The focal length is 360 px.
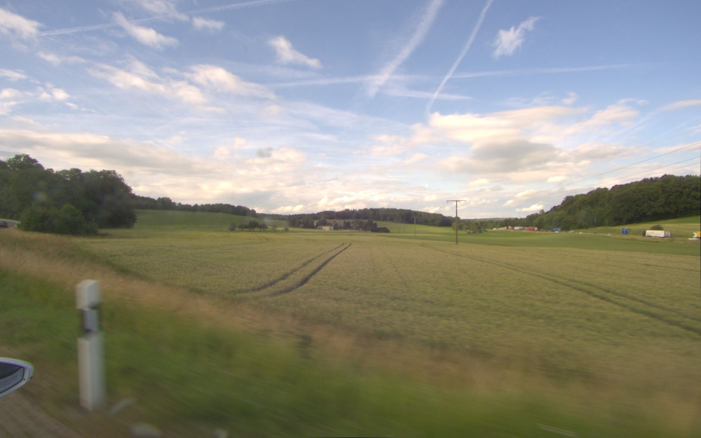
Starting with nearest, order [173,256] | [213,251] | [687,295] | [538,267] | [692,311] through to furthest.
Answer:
[692,311], [687,295], [173,256], [538,267], [213,251]

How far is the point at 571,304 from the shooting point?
2070 centimetres

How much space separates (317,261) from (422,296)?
1858 centimetres

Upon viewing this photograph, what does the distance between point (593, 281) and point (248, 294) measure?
2622cm

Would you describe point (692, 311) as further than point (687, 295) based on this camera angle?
No

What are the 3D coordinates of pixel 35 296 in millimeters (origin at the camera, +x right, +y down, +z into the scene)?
(-7330, 1574, 8325)

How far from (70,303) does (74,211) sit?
90.1m

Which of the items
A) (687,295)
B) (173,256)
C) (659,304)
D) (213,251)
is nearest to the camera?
(659,304)

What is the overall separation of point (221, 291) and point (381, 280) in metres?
11.0

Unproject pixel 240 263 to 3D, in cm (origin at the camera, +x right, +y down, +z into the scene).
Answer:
(-1019, 337, 3312)

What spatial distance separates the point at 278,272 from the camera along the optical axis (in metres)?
28.3

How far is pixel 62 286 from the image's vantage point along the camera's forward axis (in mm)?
7912

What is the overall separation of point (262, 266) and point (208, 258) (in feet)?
24.0

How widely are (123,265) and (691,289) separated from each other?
4321 centimetres

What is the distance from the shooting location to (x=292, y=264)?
34903 mm

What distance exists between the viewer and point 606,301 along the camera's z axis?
21.5 metres

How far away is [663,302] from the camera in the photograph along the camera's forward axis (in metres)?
21.5

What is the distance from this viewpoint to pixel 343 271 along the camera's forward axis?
29.9 meters

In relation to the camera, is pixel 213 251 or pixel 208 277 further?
pixel 213 251

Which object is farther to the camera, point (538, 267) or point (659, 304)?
point (538, 267)

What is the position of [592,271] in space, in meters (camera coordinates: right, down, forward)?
(24.48, 4.46, 36.30)

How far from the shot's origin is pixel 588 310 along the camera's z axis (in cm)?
1944

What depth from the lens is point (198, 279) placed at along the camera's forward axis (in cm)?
2465
